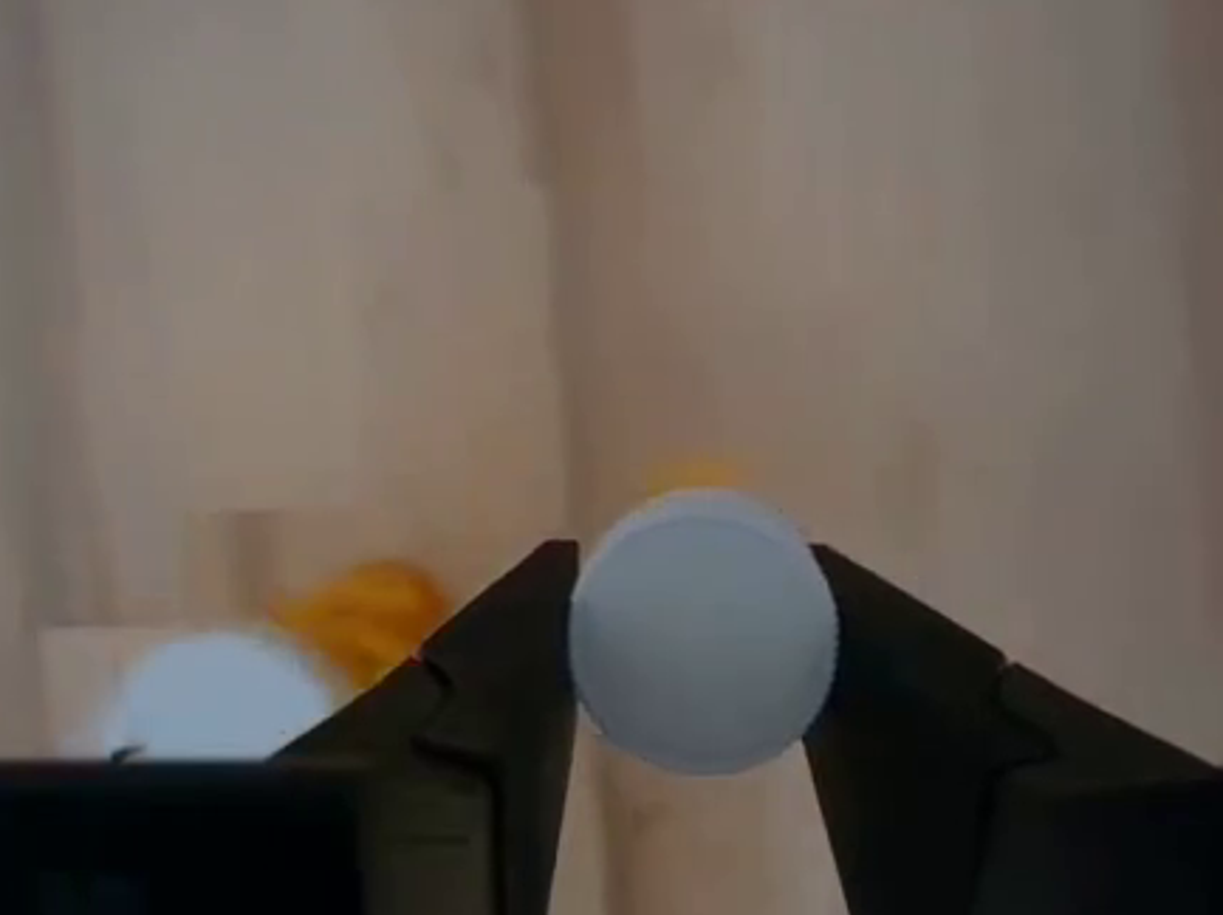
The breadth of the white cap located at (x=704, y=625) is about 25 mm.
Measured from the camera, the white cap located at (x=704, y=625) is 86 mm away.
